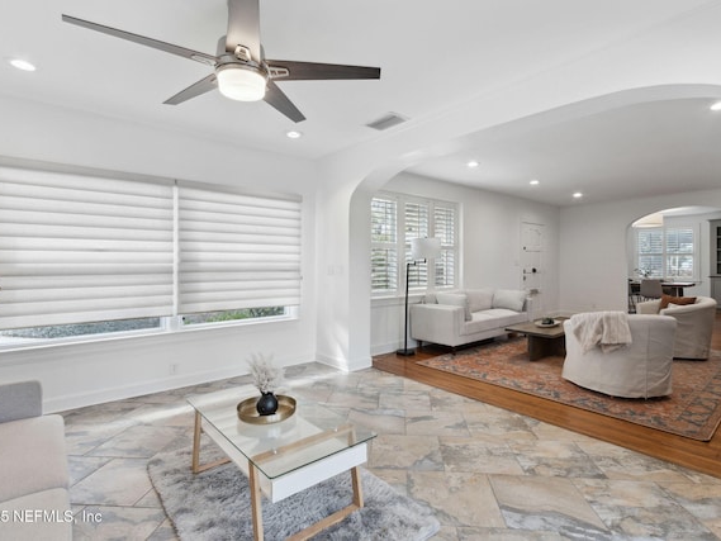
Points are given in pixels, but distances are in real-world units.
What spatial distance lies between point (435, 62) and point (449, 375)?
125 inches

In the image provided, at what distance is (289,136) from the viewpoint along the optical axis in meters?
3.94

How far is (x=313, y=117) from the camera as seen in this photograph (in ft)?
11.3

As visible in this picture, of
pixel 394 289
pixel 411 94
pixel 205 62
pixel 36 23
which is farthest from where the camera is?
pixel 394 289

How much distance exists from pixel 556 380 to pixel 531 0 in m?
3.52

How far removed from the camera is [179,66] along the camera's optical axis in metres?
2.61

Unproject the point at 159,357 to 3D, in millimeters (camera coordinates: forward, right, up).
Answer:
(3772, -2007, -872)

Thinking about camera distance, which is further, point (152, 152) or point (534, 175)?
point (534, 175)

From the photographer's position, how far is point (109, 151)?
137 inches

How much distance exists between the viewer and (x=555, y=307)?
347 inches

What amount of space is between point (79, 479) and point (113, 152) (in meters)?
2.71

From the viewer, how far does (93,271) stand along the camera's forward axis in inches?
133

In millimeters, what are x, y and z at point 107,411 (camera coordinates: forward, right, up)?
(3262, -2178, -1210)

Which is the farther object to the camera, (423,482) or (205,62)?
(423,482)

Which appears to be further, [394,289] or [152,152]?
[394,289]

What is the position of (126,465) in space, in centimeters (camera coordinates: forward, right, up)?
(240, -148, -123)

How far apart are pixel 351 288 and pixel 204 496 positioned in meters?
2.73

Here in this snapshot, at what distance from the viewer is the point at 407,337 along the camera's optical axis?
5562mm

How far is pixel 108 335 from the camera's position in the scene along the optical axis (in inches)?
140

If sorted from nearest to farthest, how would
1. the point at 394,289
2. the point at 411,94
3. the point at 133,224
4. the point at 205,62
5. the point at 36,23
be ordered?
the point at 205,62, the point at 36,23, the point at 411,94, the point at 133,224, the point at 394,289

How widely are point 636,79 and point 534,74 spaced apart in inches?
25.8

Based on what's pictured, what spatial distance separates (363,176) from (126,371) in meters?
3.06

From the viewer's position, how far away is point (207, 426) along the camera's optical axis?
6.93 feet
